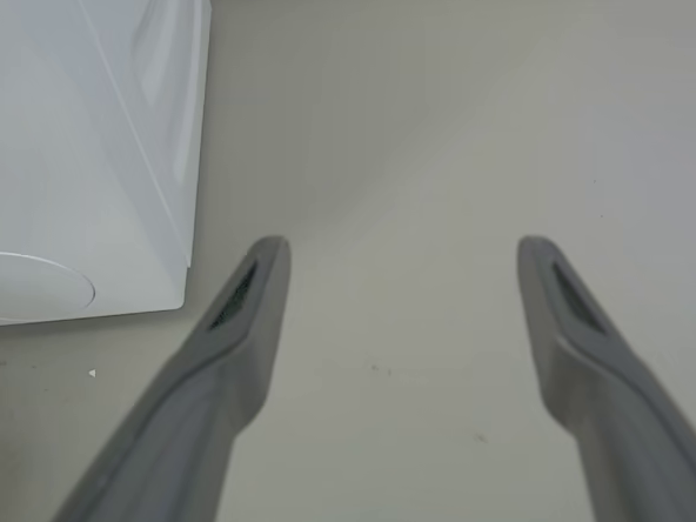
[request] So is the point at (502, 408) further from the camera than 40 inches, would you say?
A: Yes B: No
[reply] B
[request] Depth of the point at (400, 69) from the viewer?
A: 14.8 inches B: 3.9 inches C: 7.6 inches D: 29.0 inches
[reply] D
[request] Check whether the point at (377, 20) lies at a greater depth than the point at (272, 169).
A: Yes B: No
[reply] A
[request] Is the point at (348, 379) nearer than 11 inches to the camera or not?
A: Yes B: No
[reply] B
